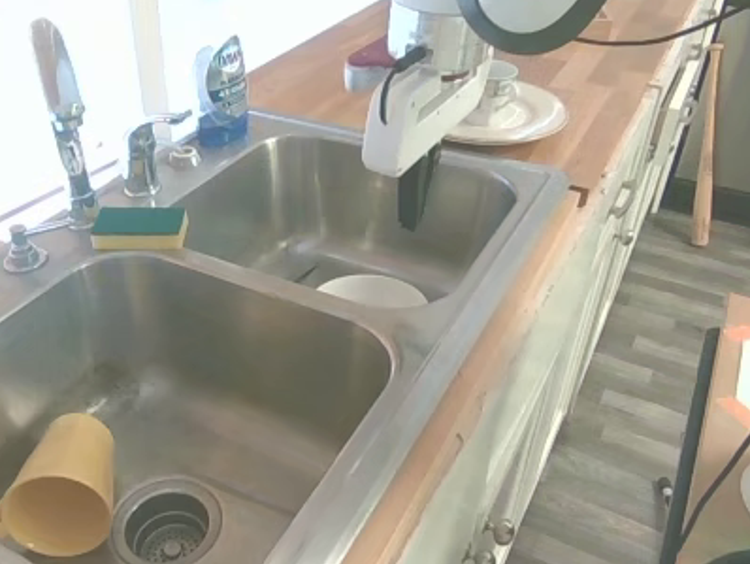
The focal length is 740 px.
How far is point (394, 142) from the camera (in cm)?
60.8
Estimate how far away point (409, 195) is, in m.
0.720
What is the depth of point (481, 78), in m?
0.731
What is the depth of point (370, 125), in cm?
61.5
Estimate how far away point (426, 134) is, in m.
0.655
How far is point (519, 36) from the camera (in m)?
0.497
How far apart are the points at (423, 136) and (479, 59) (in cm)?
7.9
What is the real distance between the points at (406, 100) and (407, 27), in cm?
6.9
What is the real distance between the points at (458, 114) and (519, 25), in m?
0.221
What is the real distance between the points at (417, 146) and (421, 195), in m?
0.085
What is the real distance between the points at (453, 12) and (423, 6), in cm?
2.5
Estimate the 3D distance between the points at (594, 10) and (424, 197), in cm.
28.6
